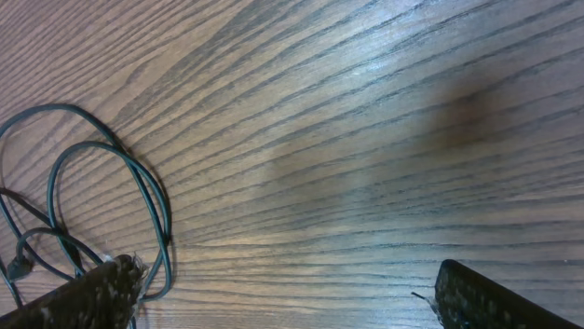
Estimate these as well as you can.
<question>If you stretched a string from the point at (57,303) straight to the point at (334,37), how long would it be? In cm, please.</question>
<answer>13.3</answer>
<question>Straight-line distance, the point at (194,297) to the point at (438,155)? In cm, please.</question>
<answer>19.2</answer>
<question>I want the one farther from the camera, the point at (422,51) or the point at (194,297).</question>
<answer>point at (194,297)</answer>
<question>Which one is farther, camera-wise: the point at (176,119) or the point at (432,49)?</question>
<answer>point at (176,119)</answer>
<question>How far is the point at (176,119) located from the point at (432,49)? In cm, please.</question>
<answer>14.3</answer>
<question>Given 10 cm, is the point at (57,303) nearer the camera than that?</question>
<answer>Yes.</answer>
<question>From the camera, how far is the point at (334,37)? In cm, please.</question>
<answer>13.6</answer>
